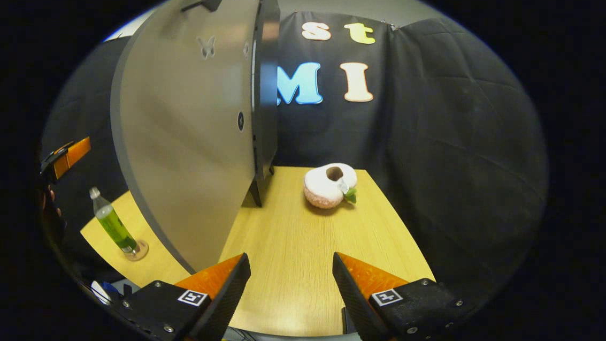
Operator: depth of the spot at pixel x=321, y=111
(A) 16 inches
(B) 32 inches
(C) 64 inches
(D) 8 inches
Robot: B
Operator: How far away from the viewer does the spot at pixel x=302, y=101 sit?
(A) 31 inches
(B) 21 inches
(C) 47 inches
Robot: A
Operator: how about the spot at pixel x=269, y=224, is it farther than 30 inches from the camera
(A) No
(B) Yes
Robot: A
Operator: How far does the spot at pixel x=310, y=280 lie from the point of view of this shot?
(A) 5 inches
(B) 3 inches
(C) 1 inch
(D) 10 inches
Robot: D
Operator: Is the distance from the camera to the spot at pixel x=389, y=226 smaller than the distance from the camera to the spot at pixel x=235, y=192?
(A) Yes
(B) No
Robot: B
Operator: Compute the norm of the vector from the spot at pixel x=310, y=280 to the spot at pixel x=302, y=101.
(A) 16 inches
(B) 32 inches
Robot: B
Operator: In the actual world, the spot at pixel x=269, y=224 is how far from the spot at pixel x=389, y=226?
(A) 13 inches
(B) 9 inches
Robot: A
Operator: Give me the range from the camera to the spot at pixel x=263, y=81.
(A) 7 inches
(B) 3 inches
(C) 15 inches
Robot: C
